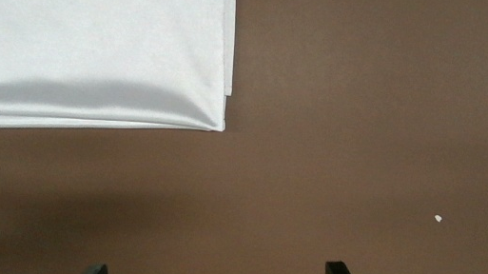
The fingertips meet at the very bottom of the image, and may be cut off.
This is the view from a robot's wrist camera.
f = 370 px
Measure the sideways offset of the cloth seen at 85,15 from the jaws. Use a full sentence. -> The TCP must translate sideways to align with the cloth seen at 85,15, by 14.5 centimetres to the left.
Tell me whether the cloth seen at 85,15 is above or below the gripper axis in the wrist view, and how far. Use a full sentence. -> To line the gripper up with the cloth seen at 85,15 in its own frame, it must move 15.3 centimetres up.
